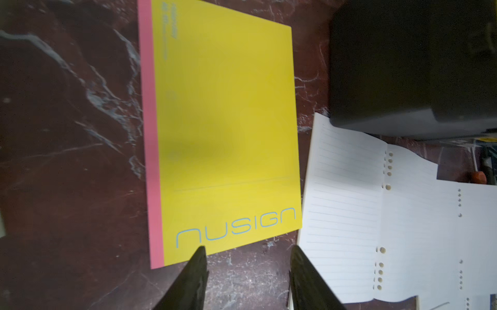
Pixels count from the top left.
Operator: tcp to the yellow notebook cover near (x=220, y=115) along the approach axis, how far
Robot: Roughly 0.100 m.
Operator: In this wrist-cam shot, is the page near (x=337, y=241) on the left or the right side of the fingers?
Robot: Pretty sure it's right.
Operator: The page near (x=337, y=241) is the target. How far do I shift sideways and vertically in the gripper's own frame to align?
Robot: The gripper should go 0.114 m to the right and 0.104 m down.
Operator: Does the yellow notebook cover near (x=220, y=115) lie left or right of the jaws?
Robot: Pretty sure it's left.
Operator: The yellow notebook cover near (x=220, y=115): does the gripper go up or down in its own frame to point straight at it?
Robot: Shift up.
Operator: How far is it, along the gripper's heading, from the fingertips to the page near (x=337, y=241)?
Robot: 0.087 m.
